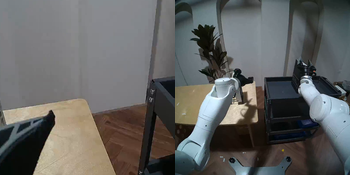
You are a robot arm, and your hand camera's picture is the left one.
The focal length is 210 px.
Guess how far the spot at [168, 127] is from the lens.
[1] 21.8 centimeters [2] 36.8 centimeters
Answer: 2
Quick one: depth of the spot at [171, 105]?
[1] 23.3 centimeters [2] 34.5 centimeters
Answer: 2
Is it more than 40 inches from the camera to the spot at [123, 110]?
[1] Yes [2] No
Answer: 1
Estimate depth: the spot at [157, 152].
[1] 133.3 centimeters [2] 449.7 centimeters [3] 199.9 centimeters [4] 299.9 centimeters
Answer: 1
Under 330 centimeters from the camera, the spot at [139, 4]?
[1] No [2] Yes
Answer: 2
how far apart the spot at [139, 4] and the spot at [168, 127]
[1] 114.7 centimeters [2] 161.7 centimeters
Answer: 1
